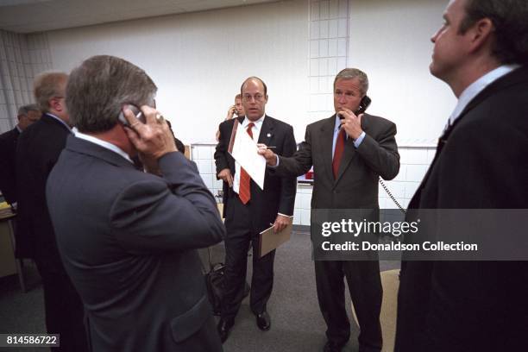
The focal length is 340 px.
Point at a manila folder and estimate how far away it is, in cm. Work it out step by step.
Location: (273, 238)
Endpoints: (259, 249), (292, 224)
Size in the image = sqrt((292 - 259)^2 + (249 - 224)^2) = 41 px
Actual size ≈ 26.4 cm
Distance from the camera = focal length * actual size / size in the image = 340 * 26.4 / 41 = 218.9 cm
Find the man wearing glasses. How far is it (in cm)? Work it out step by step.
Location: (251, 206)
Endpoints: (223, 341), (259, 79)
Size in the image = sqrt((259 - 223)^2 + (341 - 79)^2) = 264 px
Actual size ≈ 178.6 cm
Distance from the camera = focal length * actual size / size in the image = 340 * 178.6 / 264 = 230.0 cm
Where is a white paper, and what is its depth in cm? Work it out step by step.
Location: (248, 156)
Endpoints: (238, 122), (263, 190)
Size in the image = sqrt((263 - 238)^2 + (190 - 122)^2) = 72 px
Actual size ≈ 41.5 cm
Distance from the camera = focal length * actual size / size in the image = 340 * 41.5 / 72 = 196.0 cm
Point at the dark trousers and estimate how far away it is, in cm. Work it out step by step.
Location: (240, 263)
Endpoints: (237, 198), (254, 313)
Size in the image = sqrt((254 - 237)^2 + (313 - 198)^2) = 116 px
Actual size ≈ 79.0 cm
Distance from the camera = focal length * actual size / size in the image = 340 * 79.0 / 116 = 231.6 cm
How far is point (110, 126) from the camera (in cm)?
106.6
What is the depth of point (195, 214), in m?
1.07
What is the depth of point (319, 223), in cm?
202.7
